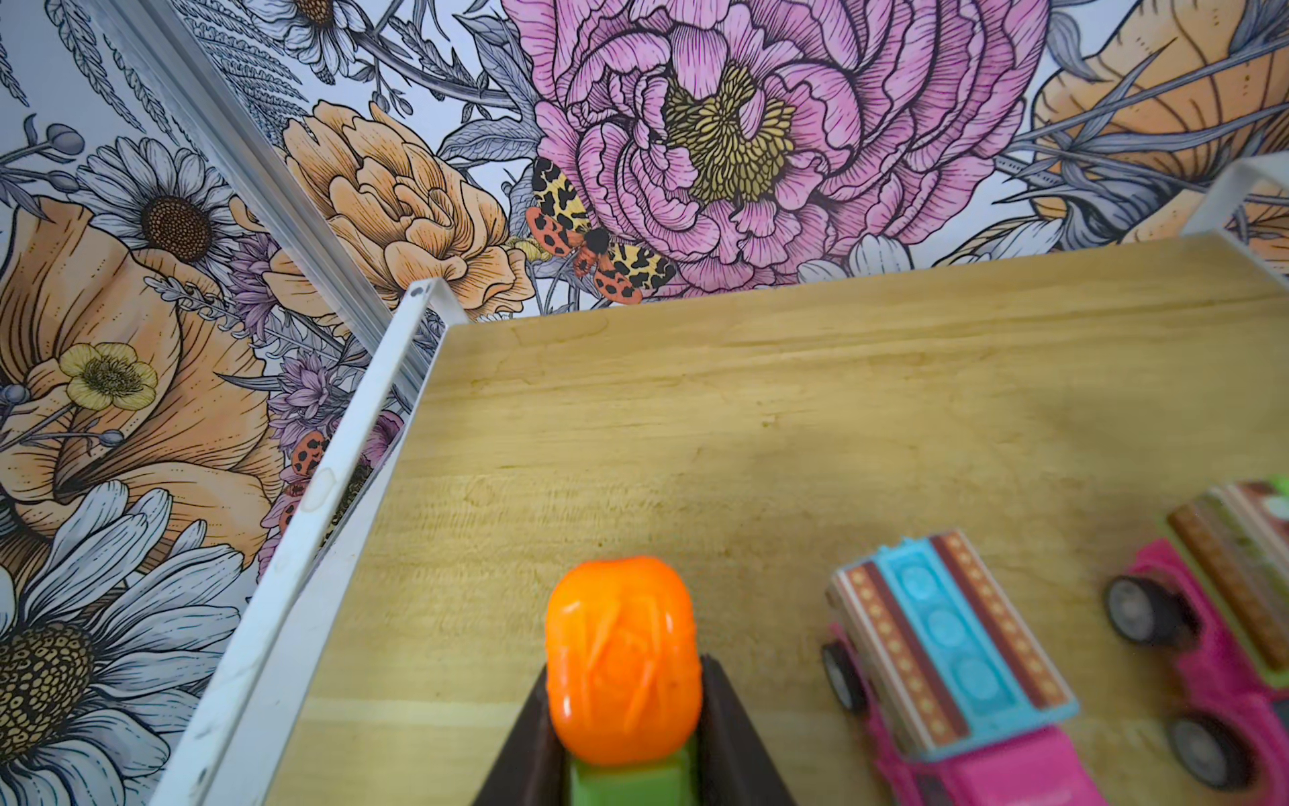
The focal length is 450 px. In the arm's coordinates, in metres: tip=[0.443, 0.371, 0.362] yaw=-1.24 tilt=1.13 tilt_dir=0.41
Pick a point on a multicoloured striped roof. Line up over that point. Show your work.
Multicoloured striped roof: pixel (969, 684)
Spot straight below the gripper: (627, 685)
Gap right in the image ~ 0.058 m
Gap up in the image ~ -0.005 m
Image right, in the arm's axes = (cos(yaw), sin(yaw)) = (cos(-1.24), sin(-1.24)) = (0.325, -0.946)
Image up, in the arm's axes = (-sin(yaw), cos(yaw)) = (0.946, 0.325)
Move = gap right * image right + gap up * image up = 0.058 * (0.325, -0.946) + (-0.005) * (0.946, 0.325) = (0.014, -0.056) m
Goal = tip + move = (0.443, 0.371) + (0.014, -0.056) = (0.457, 0.315) m
Distance to move = sqrt(0.014**2 + (-0.056)**2) = 0.058 m
Lined up to begin with (within 0.02 m)? 0.058 >= 0.02, so no
